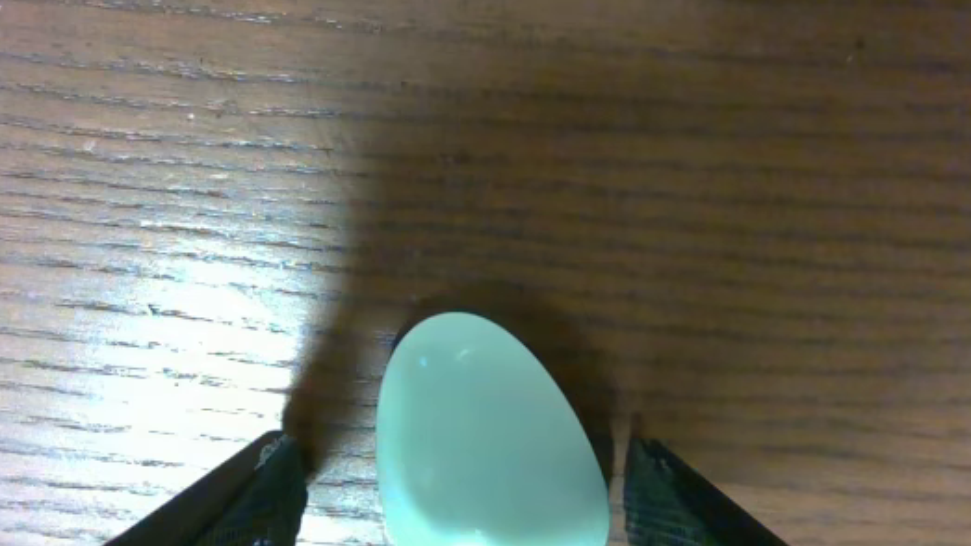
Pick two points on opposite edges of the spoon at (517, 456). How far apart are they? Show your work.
Real size ≈ 3.1 cm
Edges: (377, 456), (595, 456)
Size in pixels = 595 - 377 = 218 px
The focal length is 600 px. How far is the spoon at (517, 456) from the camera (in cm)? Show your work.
Depth = focal length * real size / size in pixels = 600 * 3.1 / 218 = 8.5 cm
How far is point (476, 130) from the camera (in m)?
0.08
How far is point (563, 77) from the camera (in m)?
0.08
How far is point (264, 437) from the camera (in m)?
0.10
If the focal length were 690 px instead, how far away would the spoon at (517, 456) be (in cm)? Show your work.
Depth = focal length * real size / size in pixels = 690 * 3.1 / 218 = 9.8 cm
